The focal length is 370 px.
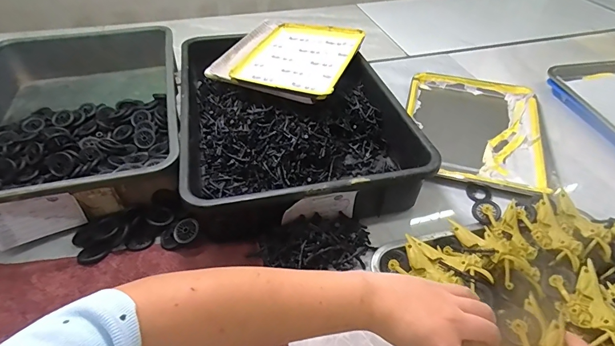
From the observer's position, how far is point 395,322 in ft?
1.107

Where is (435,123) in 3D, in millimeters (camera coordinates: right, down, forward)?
(262, -101, 765)

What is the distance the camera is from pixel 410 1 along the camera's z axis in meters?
1.373

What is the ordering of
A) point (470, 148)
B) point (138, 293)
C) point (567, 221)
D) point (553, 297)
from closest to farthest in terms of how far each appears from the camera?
point (138, 293)
point (553, 297)
point (567, 221)
point (470, 148)

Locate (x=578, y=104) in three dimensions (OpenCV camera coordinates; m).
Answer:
(0.592, -0.149, 0.811)

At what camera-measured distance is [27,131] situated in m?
0.732

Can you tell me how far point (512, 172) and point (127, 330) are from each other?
0.633 meters

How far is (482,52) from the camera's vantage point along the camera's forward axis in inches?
39.98

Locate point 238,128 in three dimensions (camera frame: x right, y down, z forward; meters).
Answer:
(-0.123, -0.079, 0.664)

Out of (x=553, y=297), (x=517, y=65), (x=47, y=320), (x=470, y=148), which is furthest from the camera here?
(x=517, y=65)

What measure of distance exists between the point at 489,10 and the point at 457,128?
95.7 cm

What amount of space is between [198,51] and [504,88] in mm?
693

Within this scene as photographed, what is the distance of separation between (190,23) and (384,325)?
3.415 ft

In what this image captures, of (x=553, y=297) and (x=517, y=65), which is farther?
(x=517, y=65)

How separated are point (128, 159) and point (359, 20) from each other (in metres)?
0.828

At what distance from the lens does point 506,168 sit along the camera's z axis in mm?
658

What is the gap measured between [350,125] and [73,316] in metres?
0.532

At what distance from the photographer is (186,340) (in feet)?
0.934

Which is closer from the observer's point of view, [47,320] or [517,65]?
[47,320]

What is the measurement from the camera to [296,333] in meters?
0.322

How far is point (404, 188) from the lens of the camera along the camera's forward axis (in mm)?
537

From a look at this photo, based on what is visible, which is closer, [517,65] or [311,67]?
[311,67]

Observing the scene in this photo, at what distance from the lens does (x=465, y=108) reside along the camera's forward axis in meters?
0.804
